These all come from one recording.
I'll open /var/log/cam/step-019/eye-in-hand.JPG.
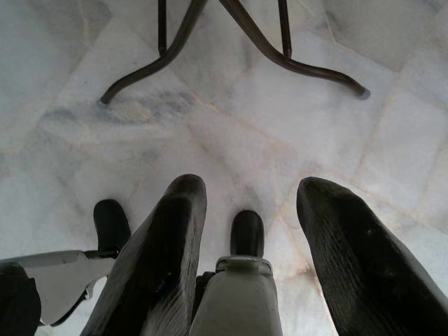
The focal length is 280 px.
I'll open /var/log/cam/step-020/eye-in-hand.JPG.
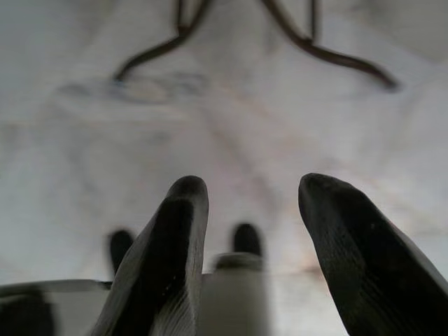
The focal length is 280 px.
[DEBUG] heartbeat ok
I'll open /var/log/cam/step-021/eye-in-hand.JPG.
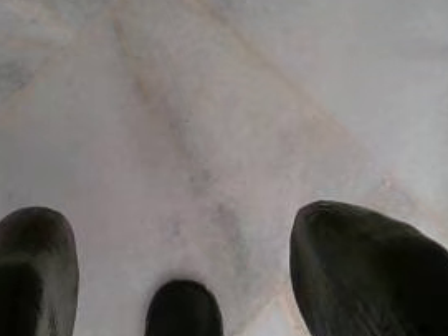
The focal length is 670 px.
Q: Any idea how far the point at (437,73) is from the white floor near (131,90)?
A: ~29.2 centimeters
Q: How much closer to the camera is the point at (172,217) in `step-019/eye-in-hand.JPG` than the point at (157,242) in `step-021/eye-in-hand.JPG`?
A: 56.7 centimeters
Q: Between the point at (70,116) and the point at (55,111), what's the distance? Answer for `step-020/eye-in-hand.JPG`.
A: ~4.7 centimeters
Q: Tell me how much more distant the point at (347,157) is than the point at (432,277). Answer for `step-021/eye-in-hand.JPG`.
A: ~58.4 centimeters
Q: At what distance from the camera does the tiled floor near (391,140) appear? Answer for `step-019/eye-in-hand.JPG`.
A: ~65.7 centimeters
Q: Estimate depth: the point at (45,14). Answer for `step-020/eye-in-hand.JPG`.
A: ~81.7 centimeters
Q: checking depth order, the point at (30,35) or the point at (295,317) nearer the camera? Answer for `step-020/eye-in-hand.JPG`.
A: the point at (295,317)
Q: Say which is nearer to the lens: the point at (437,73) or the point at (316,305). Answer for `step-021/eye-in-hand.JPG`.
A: the point at (316,305)
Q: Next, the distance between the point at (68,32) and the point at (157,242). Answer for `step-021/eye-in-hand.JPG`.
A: ~22.5 centimeters
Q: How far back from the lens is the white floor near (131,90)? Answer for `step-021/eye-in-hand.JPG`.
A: ~64.6 centimeters
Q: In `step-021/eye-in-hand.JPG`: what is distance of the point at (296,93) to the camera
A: ~66.0 centimeters
